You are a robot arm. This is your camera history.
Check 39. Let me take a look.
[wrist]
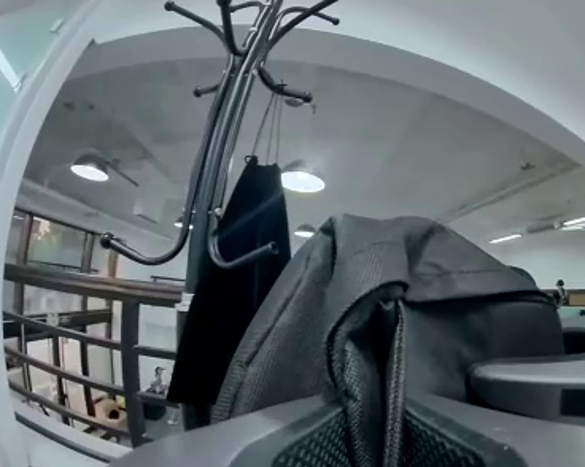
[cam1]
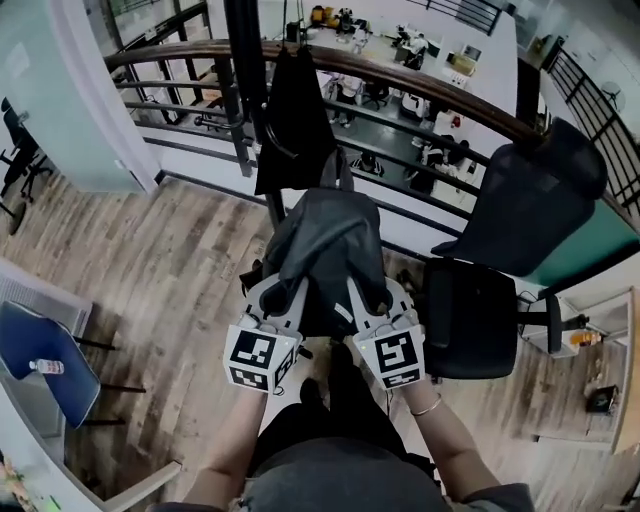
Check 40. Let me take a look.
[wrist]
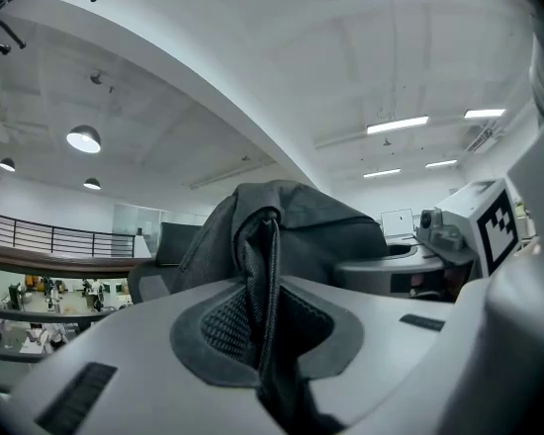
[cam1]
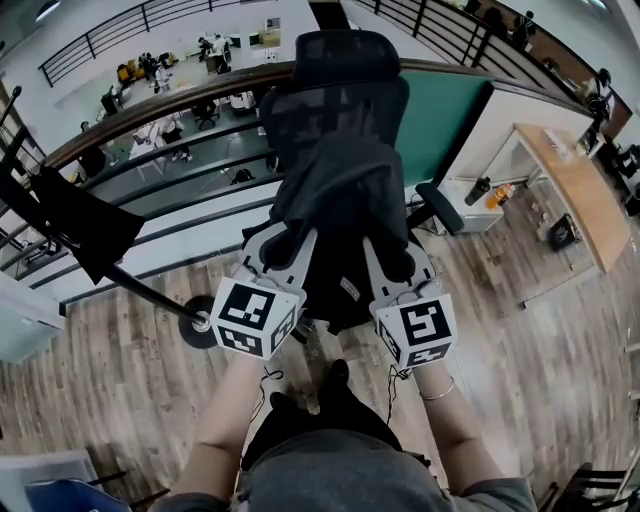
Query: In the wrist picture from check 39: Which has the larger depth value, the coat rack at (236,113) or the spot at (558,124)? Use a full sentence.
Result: In terms of distance to the camera, between the coat rack at (236,113) and the spot at (558,124) the larger belongs to the spot at (558,124).
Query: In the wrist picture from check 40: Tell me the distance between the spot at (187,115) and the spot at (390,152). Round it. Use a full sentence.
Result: The Euclidean distance from the spot at (187,115) to the spot at (390,152) measures 562 cm.
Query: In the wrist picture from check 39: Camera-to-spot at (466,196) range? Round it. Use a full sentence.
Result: The spot at (466,196) lies at roughly 418 cm from the camera.
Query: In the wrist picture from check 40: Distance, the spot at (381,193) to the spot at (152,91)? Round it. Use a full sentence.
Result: The distance separating the spot at (381,193) and the spot at (152,91) is roughly 719 cm.
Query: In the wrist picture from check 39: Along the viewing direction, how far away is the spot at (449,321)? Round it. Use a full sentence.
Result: The camera is separated from the spot at (449,321) by 11 cm.
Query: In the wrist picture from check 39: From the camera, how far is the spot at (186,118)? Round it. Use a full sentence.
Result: From where the picture was taken, the spot at (186,118) is about 336 cm away.
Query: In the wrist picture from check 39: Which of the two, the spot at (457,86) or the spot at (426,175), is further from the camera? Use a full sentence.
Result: As for the spot at (457,86) and the spot at (426,175), the farther away is the spot at (426,175).
